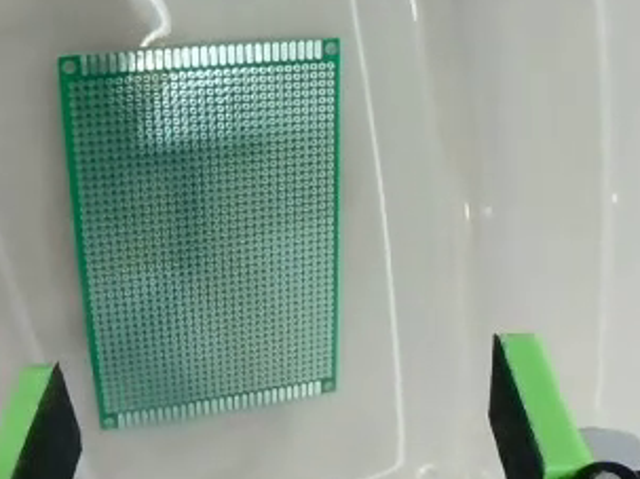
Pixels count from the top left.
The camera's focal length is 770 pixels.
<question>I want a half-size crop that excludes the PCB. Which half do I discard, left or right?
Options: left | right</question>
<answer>left</answer>
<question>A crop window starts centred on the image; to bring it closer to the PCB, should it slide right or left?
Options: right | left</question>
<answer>left</answer>
